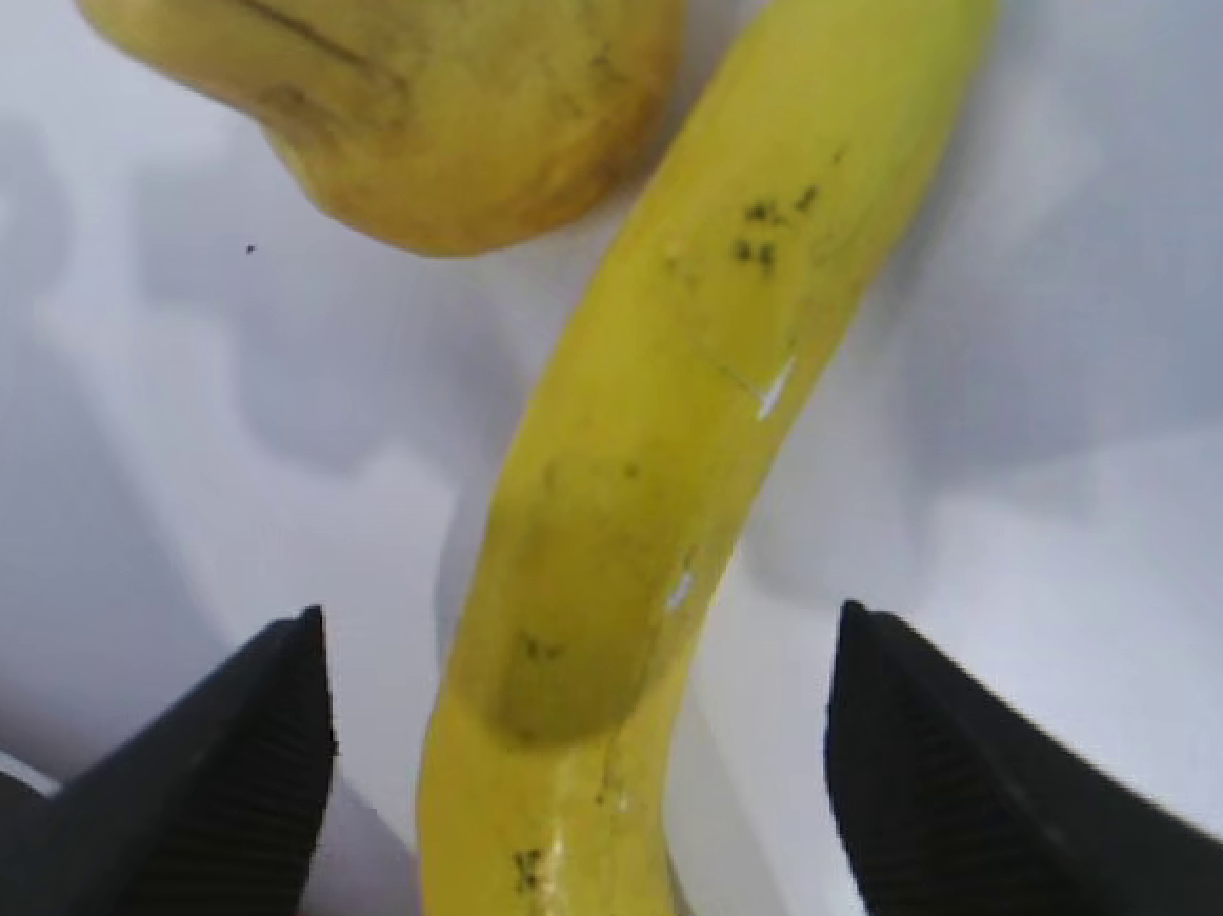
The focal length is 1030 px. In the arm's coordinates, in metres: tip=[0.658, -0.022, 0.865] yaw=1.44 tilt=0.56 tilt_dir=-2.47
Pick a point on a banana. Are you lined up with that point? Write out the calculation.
Banana: at (685, 483)
Going straight down, the gripper lands at: (624, 652)
Gap right in the picture ≈ 0.007 m
Gap up in the picture ≈ 0.022 m
Picture right, in the arm's axes = (cos(yaw), sin(yaw)) = (cos(1.44), sin(1.44)) = (0.130, 0.991)
Picture up, in the arm's axes = (-sin(yaw), cos(yaw)) = (-0.991, 0.130)
Move = gap right × picture right + gap up × picture up = 0.007 × (0.130, 0.991) + 0.022 × (-0.991, 0.130) = (-0.021, 0.010) m
Target = tip + move = (0.658, -0.022) + (-0.021, 0.010) = (0.637, -0.012) m
Length of the move = √((-0.021)² + 0.010²) = 0.023 m
Lined up (within 0.02 m)? 0.023 ≥ 0.02, so no
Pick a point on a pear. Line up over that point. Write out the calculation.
Pear: at (413, 104)
Going straight down, the gripper lands at: (624, 652)
Gap right in the picture ≈ -0.023 m
Gap up in the picture ≈ 0.071 m
Picture right, in the arm's axes = (cos(yaw), sin(yaw)) = (cos(1.44), sin(1.44)) = (0.130, 0.991)
Picture up, in the arm's axes = (-sin(yaw), cos(yaw)) = (-0.991, 0.130)
Move = gap right × picture right + gap up × picture up = -0.023 × (0.130, 0.991) + 0.071 × (-0.991, 0.130) = (-0.073, -0.014) m
Target = tip + move = (0.658, -0.022) + (-0.073, -0.014) = (0.585, -0.036) m
Length of the move = √((-0.073)² + (-0.014)²) = 0.074 m
Lined up before the move (within 0.02 m)? 0.074 ≥ 0.02, so no
